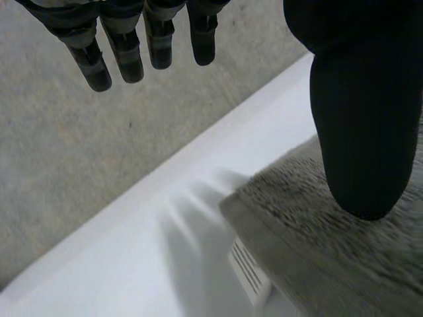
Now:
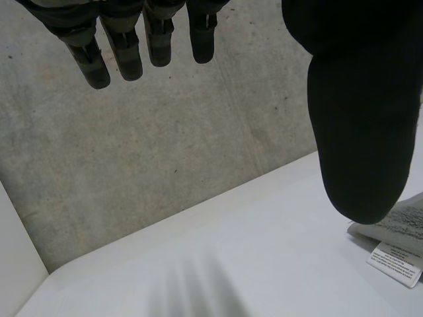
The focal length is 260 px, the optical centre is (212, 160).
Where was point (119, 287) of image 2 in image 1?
[83, 283]
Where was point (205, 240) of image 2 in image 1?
[187, 190]
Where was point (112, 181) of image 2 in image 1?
[50, 156]
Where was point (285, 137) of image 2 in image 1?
[252, 56]
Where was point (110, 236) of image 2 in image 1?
[70, 224]
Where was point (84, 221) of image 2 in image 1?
[29, 215]
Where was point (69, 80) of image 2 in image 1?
out of view
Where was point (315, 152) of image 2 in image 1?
[289, 68]
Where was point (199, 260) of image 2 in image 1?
[185, 215]
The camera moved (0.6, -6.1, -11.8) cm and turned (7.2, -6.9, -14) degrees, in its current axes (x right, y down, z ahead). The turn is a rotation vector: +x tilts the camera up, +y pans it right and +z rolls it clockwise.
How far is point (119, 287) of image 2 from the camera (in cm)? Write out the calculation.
In image 1: (83, 283)
Lens distortion: small
Without the rotation = (83, 283) rotated by (-7.2, 6.9, 14) degrees = (84, 284)
Parallax in x = 84 − 119 = -35 px
Pixels from centre = 84 − 212 = -128 px
Depth = (focal length × move right − pixels from centre × move ahead) / parallax = (260 × 0.6 − (-128) × (-11.8)) / (-35) = (156 − 1510.4) / (-35) = -1354.4 / (-35) = 38.7 cm
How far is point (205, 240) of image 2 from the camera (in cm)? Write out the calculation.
In image 1: (187, 190)
Lens distortion: small
Without the rotation = (187, 190) rotated by (-7.2, 6.9, 14) degrees = (207, 220)
Parallax in y = 220 − 240 = -20 px
Pixels from centre = 220 − 160 = 60 px
Depth = (focal length × move down − pixels from centre × move ahead) / parallax = (260 × (-6.1) − 60 × (-11.8)) / (-20) = (-1586 − (-708)) / (-20) = -878 / (-20) = 43.9 cm
